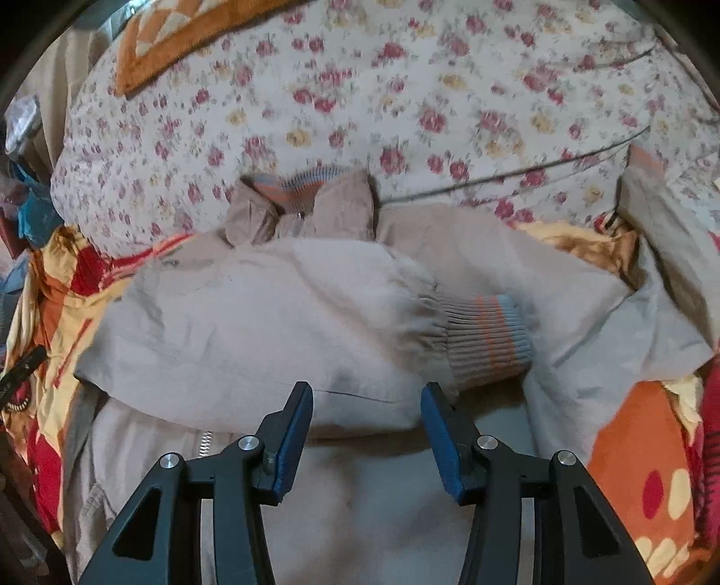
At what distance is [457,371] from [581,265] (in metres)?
0.163

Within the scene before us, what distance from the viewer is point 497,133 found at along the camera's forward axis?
20.8cm

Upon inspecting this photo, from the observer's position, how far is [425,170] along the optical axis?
24.3 centimetres

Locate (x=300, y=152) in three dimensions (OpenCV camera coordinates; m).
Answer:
(-0.066, -0.179, 0.254)

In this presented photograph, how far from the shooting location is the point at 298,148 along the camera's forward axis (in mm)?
253

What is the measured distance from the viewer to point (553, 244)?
8.80 inches

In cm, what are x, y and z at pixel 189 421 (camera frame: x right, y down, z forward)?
(-11.2, 6.7, 14.6)

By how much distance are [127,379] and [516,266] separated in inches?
12.46

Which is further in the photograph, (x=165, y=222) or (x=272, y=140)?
(x=165, y=222)

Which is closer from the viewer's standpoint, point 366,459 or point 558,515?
point 558,515

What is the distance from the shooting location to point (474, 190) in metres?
0.243

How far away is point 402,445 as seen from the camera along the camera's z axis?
13.6cm

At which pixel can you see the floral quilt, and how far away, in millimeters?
(405,90), 212 millimeters

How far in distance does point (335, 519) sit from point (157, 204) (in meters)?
0.457

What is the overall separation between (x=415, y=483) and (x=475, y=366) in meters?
0.067

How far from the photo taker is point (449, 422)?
0.087m

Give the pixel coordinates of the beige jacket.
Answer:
(252, 324)

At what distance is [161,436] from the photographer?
151mm

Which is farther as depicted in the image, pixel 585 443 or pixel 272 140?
pixel 272 140
